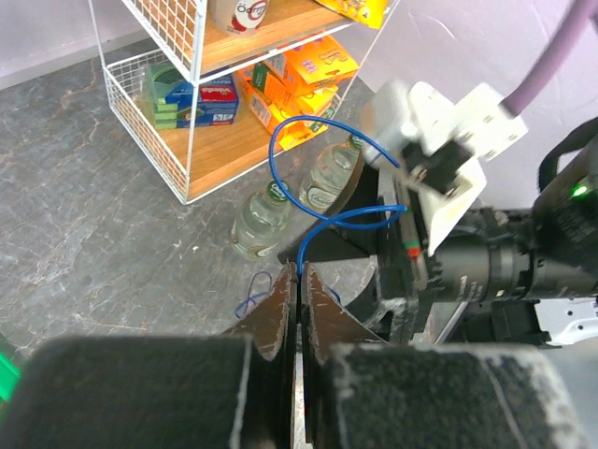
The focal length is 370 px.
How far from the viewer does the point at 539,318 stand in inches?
18.34

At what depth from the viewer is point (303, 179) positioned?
619 millimetres

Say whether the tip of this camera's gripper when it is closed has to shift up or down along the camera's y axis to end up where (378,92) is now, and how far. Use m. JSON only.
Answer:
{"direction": "up", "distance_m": 0.082}

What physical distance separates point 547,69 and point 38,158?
1.895 ft

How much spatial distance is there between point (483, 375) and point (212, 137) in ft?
1.94

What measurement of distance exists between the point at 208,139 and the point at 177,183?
9.6 centimetres

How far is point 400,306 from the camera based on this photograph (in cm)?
16.7

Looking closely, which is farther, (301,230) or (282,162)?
(282,162)

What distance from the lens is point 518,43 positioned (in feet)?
1.87

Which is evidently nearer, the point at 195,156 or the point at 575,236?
the point at 575,236

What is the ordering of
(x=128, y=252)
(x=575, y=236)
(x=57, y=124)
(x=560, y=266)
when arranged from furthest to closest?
(x=57, y=124)
(x=128, y=252)
(x=560, y=266)
(x=575, y=236)

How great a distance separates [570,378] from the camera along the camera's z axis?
630mm

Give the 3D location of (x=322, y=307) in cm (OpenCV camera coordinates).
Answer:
(0.5, 2.2, 9.8)

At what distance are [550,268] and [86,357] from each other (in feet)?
0.74

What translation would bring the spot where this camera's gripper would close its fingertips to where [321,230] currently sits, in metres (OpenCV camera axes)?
(0.015, -0.016, 0.121)

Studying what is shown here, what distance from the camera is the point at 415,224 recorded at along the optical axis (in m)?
0.19

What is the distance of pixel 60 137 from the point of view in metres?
0.51

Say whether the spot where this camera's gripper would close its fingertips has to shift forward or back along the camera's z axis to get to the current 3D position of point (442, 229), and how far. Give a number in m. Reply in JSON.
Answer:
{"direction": "forward", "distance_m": 0.026}

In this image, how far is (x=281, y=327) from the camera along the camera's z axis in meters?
0.08

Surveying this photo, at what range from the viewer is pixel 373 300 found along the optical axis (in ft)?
0.59

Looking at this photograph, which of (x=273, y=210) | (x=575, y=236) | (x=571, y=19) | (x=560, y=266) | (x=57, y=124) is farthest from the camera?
(x=57, y=124)

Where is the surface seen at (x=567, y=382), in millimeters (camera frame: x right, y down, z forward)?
(452, 270, 624)

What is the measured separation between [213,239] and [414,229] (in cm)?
38.7

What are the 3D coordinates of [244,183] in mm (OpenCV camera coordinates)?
(-96, -66, 579)

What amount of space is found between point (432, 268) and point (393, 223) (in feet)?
0.10

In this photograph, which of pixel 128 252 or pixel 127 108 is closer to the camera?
pixel 128 252

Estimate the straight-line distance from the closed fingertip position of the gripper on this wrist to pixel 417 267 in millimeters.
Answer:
65
